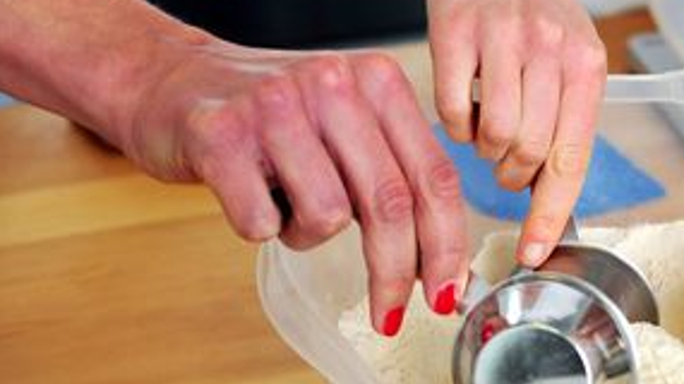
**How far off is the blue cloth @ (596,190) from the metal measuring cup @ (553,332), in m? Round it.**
About 0.22 m.

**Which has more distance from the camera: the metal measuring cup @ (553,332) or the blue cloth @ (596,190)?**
The blue cloth.

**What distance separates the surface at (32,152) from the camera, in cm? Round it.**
About 131 cm.

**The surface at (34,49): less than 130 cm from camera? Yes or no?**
Yes.

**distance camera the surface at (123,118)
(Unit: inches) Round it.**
About 37 in.

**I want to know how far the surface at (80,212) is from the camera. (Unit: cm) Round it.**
About 124 cm.

